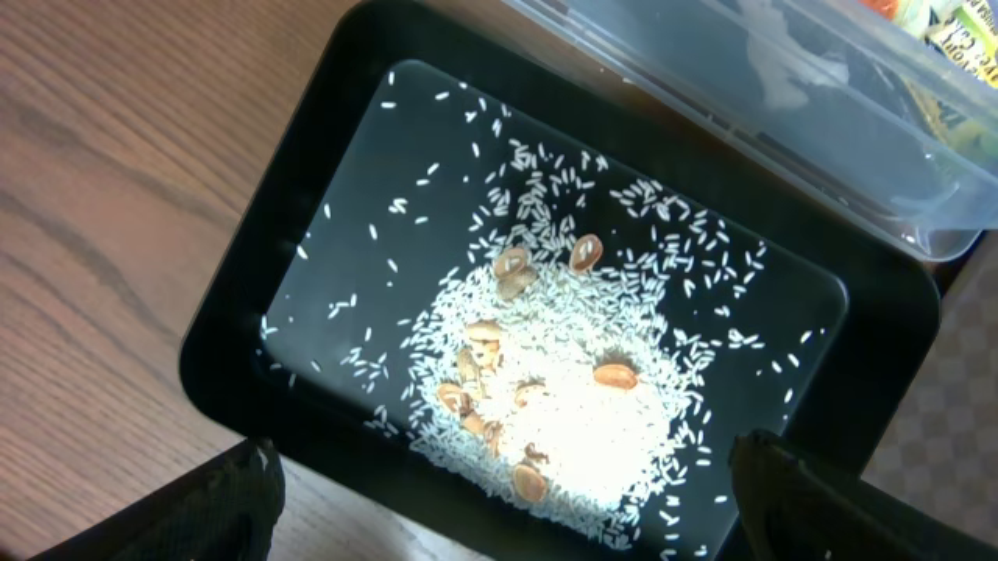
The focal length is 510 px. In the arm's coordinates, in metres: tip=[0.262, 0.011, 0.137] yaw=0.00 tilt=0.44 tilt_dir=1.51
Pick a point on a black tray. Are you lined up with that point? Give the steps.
Black tray: pixel (878, 337)
Spot straight below the gripper: (490, 347)
Gap right in the image ≈ 0.172 m
Gap up in the image ≈ 0.008 m
Image right, in the arm's axes = (cos(yaw), sin(yaw)) = (cos(0.00), sin(0.00)) = (1.000, 0.000)
Image up, in the arm's axes = (-sin(yaw), cos(yaw)) = (0.000, 1.000)
Move = gap right × image right + gap up × image up = 0.172 × (1.000, 0.000) + 0.008 × (0.000, 1.000) = (0.172, 0.008) m
Goal = tip + move = (0.262, 0.011) + (0.172, 0.008) = (0.434, 0.019) m
Distance to move = √(0.172² + 0.008²) = 0.172 m
Lined up (within 0.02 m)? 0.172 ≥ 0.02, so no
